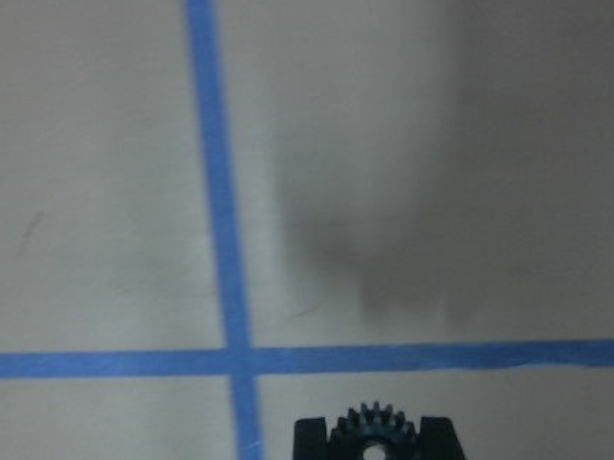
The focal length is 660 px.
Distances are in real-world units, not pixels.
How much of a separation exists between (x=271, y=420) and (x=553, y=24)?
0.166 metres

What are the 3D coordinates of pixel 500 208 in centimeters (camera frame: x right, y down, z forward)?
(6.5, -0.7, 22.1)

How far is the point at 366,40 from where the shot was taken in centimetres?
21.6

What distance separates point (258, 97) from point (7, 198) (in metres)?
0.096

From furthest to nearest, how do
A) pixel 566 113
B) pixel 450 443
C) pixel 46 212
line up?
pixel 46 212, pixel 566 113, pixel 450 443

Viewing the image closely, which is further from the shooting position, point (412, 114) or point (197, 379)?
point (197, 379)

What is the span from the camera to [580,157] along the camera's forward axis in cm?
21.6

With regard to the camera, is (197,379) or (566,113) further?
(197,379)

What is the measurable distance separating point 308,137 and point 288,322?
0.214 feet

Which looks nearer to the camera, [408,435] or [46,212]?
[408,435]

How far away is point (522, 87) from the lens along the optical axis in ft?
0.702

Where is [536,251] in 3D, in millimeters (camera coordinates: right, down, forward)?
(78, 7, 222)

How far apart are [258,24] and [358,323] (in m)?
0.107

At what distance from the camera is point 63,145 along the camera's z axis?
0.230m

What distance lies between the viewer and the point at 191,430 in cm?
24.3

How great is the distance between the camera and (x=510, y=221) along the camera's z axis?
0.726 ft

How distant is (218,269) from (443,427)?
10.9 cm

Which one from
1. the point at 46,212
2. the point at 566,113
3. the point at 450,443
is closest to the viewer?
the point at 450,443

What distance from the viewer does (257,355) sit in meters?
0.237

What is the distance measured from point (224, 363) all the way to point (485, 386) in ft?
0.304

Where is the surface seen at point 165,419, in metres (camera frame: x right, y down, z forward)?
(-0.052, 0.069, 0.243)

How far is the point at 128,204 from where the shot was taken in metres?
0.231

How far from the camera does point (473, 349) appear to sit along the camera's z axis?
23.0 cm
